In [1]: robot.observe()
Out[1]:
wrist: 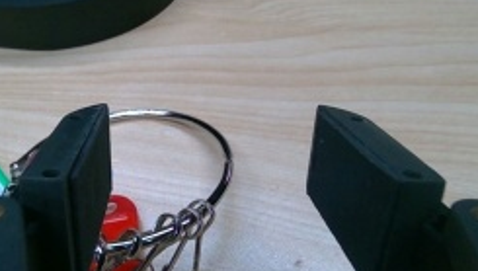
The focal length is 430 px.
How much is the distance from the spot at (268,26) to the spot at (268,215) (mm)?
121

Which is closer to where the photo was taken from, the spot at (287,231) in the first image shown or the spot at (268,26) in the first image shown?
spot at (287,231) in the first image shown

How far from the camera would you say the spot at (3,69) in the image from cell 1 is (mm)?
222

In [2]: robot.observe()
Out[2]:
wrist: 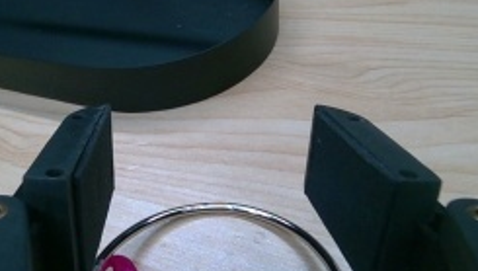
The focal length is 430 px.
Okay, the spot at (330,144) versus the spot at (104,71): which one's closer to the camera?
spot at (330,144)

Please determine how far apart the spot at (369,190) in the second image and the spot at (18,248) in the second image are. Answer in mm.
61

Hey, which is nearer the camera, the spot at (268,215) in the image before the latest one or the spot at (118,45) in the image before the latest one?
spot at (268,215) in the image before the latest one

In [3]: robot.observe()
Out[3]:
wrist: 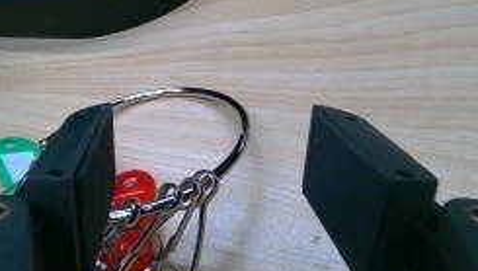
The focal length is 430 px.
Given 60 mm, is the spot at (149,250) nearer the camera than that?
No.

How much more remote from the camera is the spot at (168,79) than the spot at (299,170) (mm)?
47

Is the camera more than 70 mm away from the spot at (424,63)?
Yes.

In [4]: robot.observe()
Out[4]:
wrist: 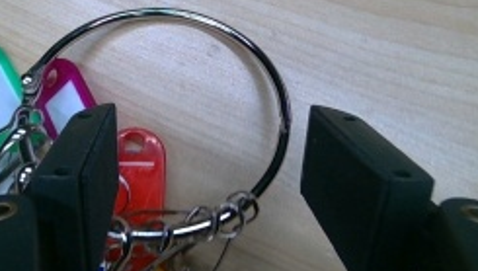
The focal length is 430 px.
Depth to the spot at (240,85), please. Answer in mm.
153

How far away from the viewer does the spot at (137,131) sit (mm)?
139

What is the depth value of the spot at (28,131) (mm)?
122

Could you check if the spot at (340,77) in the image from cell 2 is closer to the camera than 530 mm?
Yes.

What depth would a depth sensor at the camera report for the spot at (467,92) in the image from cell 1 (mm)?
206

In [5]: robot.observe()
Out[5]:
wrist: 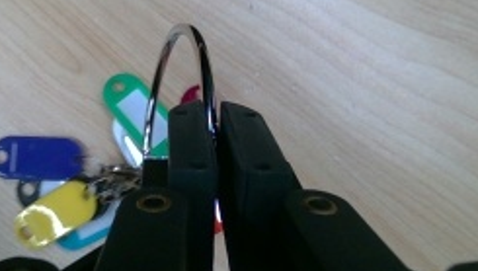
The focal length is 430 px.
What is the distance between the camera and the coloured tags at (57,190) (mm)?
192

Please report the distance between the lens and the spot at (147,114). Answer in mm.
204

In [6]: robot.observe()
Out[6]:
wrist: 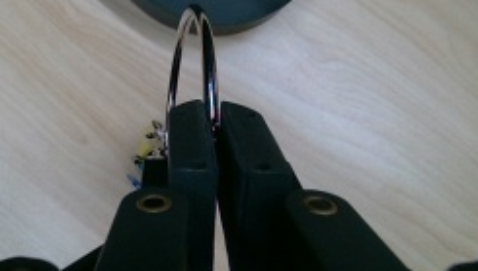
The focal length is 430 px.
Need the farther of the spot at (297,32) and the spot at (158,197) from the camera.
spot at (297,32)

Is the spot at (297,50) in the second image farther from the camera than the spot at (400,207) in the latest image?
No.

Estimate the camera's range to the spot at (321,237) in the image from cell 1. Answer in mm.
158

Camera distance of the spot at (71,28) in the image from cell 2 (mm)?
284

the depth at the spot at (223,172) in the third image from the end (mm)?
145

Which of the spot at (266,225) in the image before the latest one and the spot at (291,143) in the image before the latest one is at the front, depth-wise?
spot at (266,225) in the image before the latest one

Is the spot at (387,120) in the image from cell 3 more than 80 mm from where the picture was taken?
Yes.

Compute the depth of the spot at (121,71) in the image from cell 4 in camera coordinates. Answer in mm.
150

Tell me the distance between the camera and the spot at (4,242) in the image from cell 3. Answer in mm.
59

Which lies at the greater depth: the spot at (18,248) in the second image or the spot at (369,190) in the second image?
spot at (369,190) in the second image

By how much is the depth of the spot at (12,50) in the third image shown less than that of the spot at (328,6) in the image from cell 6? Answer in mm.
66

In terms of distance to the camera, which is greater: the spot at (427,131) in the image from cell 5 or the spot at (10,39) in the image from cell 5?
spot at (427,131) in the image from cell 5

